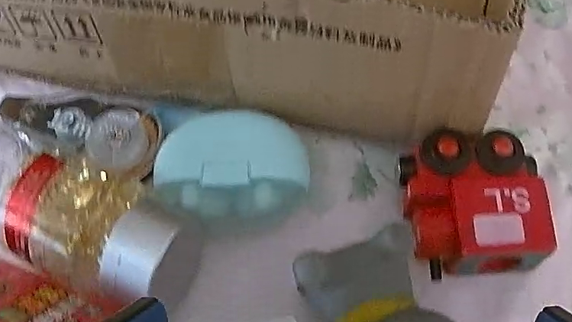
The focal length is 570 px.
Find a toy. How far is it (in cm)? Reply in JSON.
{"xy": [476, 204], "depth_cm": 19.1}
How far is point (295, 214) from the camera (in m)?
0.215
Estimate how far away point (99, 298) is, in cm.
16.9
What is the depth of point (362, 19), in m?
0.169
